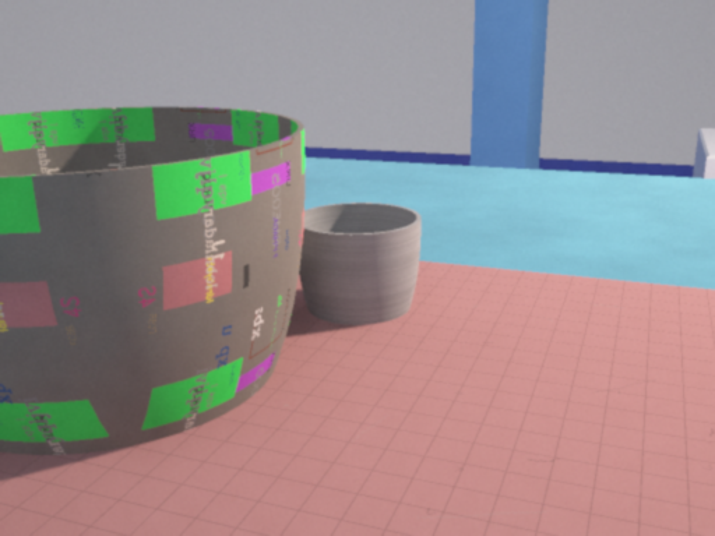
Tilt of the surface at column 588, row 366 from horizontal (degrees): 0
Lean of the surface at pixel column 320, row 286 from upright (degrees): 7
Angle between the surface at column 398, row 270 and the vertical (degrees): 4
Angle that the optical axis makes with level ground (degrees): 18
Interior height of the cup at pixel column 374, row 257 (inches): 1.3
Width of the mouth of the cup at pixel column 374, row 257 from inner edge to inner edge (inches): 1.9
